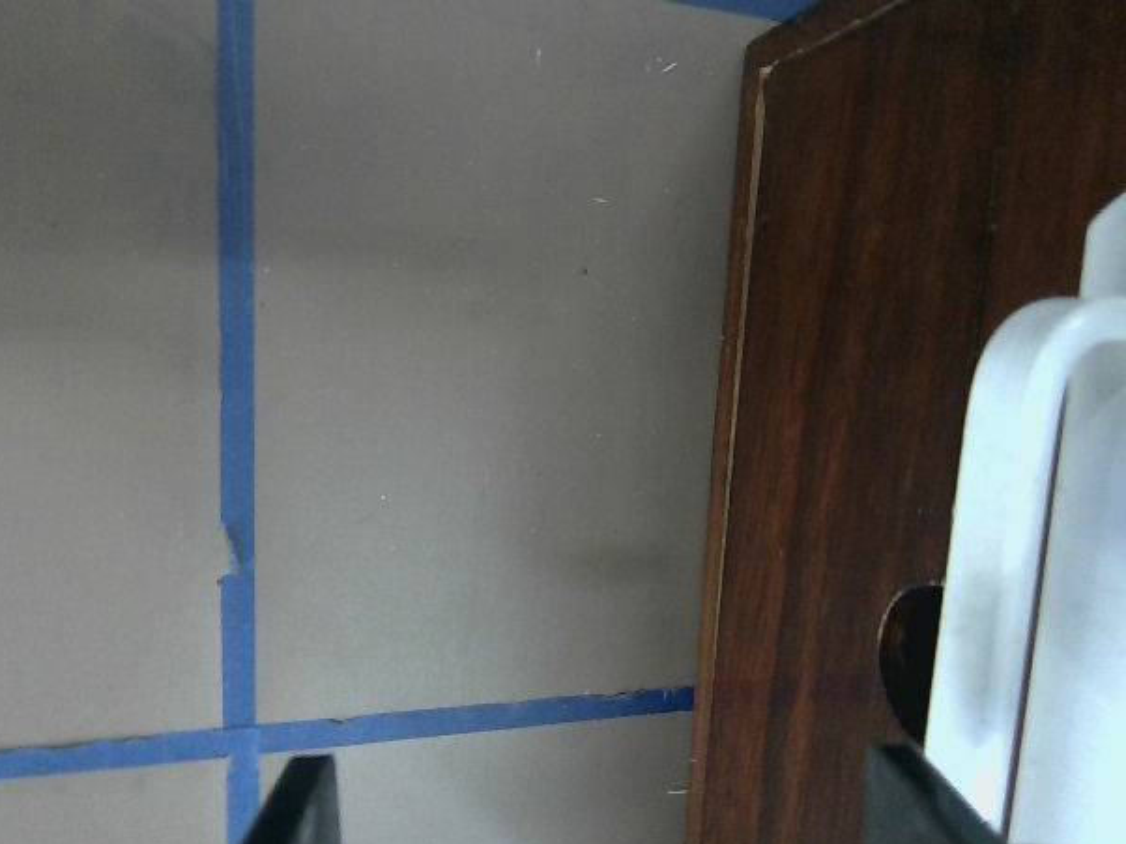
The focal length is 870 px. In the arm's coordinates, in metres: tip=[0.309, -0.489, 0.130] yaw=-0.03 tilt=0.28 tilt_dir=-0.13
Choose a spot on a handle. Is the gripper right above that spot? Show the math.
Handle: at (1033, 562)
Going straight down, the gripper lands at: (458, 581)
Error right in the image: about 0.066 m
Error up in the image: about 0.041 m
Image right, in the arm's axes = (cos(yaw), sin(yaw)) = (cos(-0.03), sin(-0.03)) = (1.000, -0.030)
Image up, in the arm's axes = (-sin(yaw), cos(yaw)) = (0.030, 1.000)
Move = error right * image right + error up * image up = 0.066 * (1.000, -0.030) + 0.041 * (0.030, 1.000) = (0.067, 0.039) m
Target = tip + move = (0.309, -0.489) + (0.067, 0.039) = (0.376, -0.450) m
Length of the move = sqrt(0.067^2 + 0.039^2) = 0.078 m
Lined up (within 0.02 m)? 0.078 >= 0.02, so no
